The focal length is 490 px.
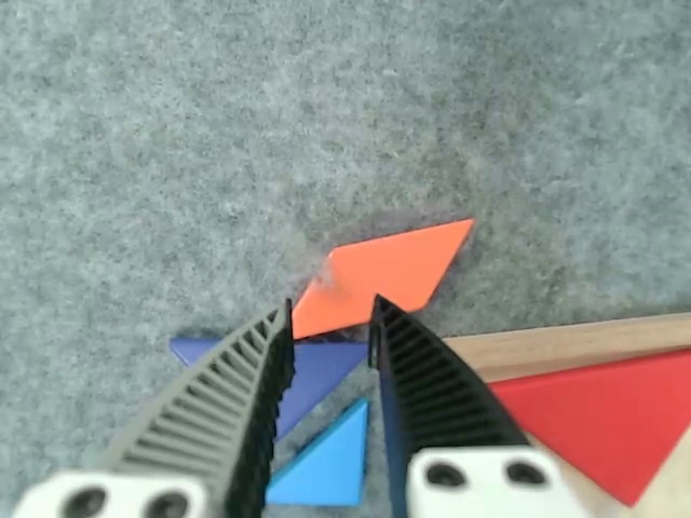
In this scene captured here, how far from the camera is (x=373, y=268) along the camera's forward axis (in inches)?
6.17

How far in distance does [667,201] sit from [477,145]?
73mm

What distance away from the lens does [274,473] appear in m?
0.163

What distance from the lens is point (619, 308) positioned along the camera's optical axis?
0.176 m

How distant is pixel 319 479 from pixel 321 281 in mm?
63

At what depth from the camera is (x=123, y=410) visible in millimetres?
160

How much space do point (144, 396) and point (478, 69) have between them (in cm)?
15.8

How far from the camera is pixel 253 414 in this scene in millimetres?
89

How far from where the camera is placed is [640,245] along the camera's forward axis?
17.6cm

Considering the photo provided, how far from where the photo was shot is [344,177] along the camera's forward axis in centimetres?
16.5

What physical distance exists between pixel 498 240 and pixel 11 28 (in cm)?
17.5

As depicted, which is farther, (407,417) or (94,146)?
(94,146)

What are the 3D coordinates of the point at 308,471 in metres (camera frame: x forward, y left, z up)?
(0.156, 0.011, -0.067)

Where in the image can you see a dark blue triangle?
(314, 372)

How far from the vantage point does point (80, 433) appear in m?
0.159

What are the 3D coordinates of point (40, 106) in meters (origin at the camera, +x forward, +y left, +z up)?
(0.155, 0.096, 0.049)

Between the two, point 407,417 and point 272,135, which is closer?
point 407,417
